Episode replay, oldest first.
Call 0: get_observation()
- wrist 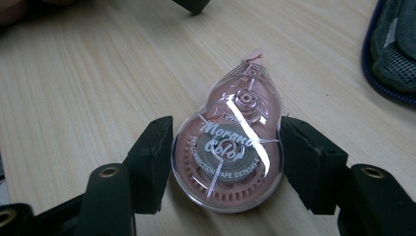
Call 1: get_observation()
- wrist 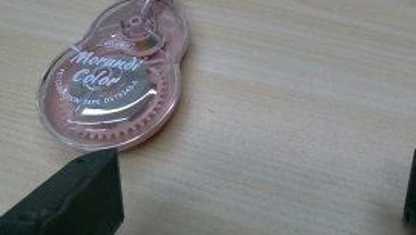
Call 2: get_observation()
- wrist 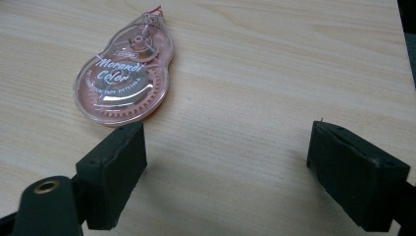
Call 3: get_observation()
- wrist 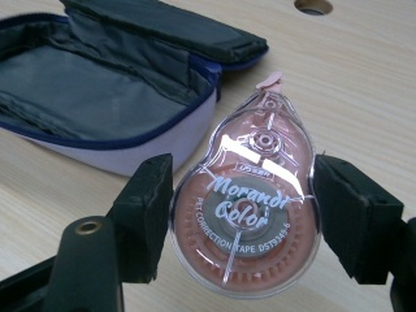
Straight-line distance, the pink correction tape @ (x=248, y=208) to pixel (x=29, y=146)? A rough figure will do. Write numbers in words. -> two hundred twenty-three millimetres
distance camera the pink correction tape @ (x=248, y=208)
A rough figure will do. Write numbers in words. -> seventy-nine millimetres
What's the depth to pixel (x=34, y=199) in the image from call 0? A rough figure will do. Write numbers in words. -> one hundred six millimetres
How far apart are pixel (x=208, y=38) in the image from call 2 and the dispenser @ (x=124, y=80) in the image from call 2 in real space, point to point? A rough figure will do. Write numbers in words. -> sixty-nine millimetres
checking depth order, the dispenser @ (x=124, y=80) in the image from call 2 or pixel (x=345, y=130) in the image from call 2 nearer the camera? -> pixel (x=345, y=130) in the image from call 2
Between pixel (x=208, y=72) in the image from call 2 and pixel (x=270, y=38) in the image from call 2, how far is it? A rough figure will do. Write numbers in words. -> fifty-four millimetres
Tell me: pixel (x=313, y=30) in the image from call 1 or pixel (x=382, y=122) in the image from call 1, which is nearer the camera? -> pixel (x=382, y=122) in the image from call 1
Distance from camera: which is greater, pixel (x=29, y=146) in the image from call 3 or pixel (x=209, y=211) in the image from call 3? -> pixel (x=29, y=146) in the image from call 3
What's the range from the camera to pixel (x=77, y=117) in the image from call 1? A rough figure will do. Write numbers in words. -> one hundred twenty-one millimetres
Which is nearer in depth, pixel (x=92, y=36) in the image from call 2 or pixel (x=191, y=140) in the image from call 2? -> pixel (x=191, y=140) in the image from call 2
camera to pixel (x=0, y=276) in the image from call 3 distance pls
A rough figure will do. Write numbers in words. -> one hundred seventy-eight millimetres
